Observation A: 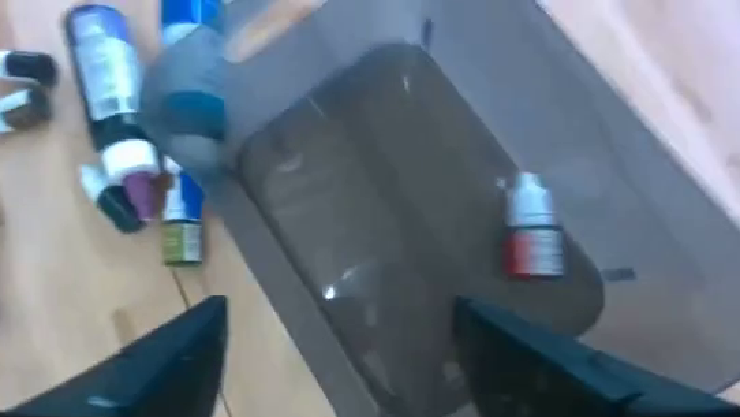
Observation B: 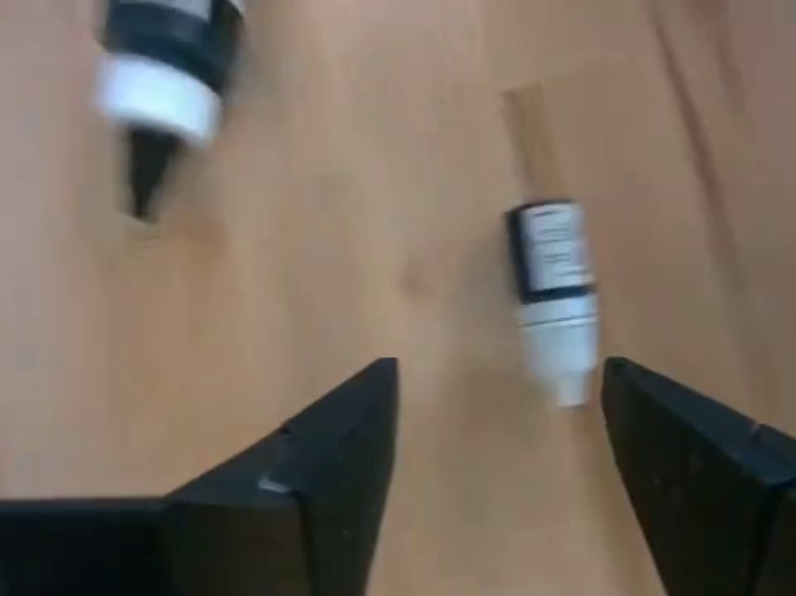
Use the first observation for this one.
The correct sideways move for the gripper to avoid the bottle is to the right.
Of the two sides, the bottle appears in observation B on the left.
